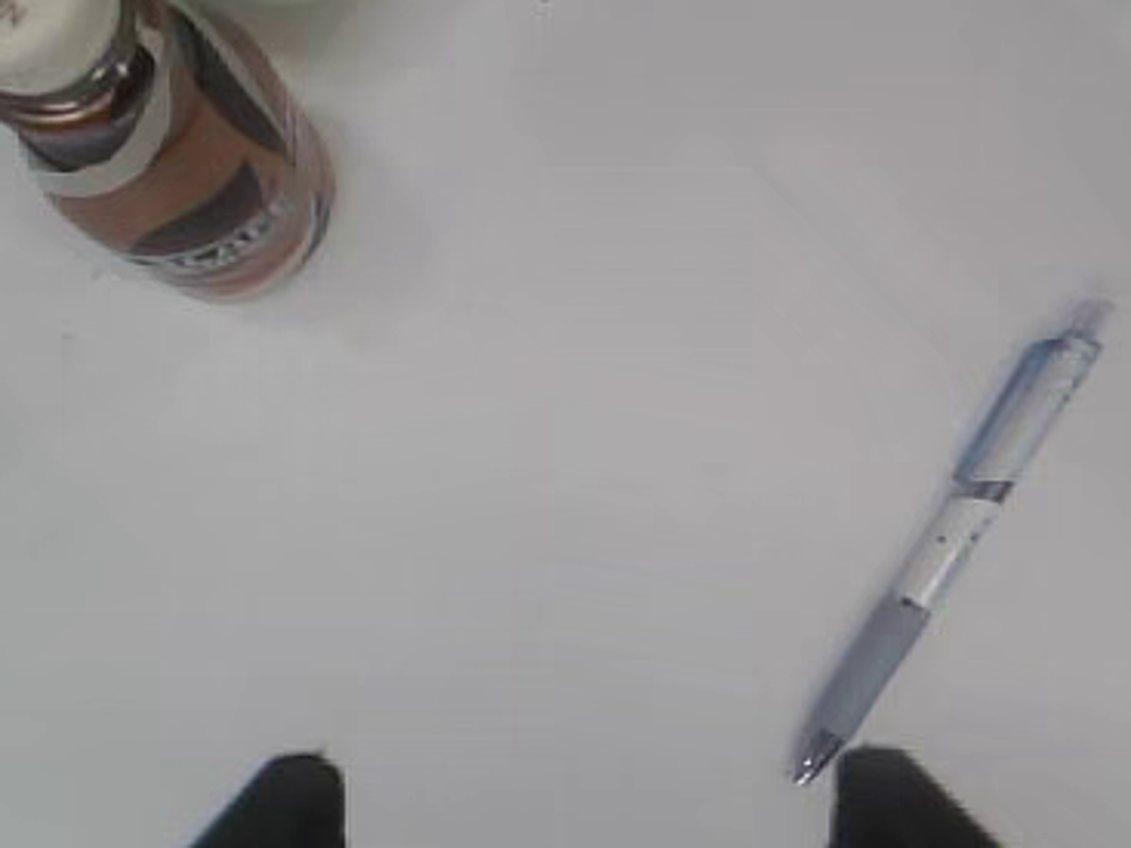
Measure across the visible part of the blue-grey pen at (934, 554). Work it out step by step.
Real size ≈ 14.9 cm
Endpoints: (793, 775), (1096, 303)
Size in pixels = √((1096 − 793)² + (775 − 303)²) = 561 px
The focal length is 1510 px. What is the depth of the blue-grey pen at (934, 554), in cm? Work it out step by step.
Depth = focal length × real size / size in pixels = 1510 × 14.9 / 561 = 40.1 cm
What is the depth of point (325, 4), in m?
0.414
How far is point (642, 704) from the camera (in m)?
0.402
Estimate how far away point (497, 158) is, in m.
0.411
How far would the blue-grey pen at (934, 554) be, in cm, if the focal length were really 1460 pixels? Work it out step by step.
Depth = focal length × real size / size in pixels = 1460 × 14.9 / 561 = 38.8 cm
